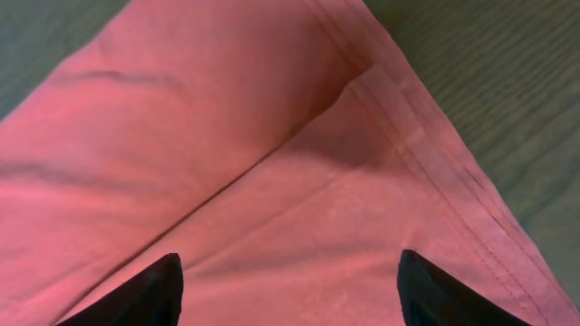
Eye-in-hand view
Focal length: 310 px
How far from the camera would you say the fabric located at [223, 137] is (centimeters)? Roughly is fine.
20 cm
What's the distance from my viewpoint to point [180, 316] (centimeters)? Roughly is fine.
21 cm
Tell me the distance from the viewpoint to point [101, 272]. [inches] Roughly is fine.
9 in
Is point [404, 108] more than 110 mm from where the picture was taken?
Yes
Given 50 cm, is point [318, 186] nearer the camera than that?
Yes
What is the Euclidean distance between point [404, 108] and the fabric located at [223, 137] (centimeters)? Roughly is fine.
11 cm
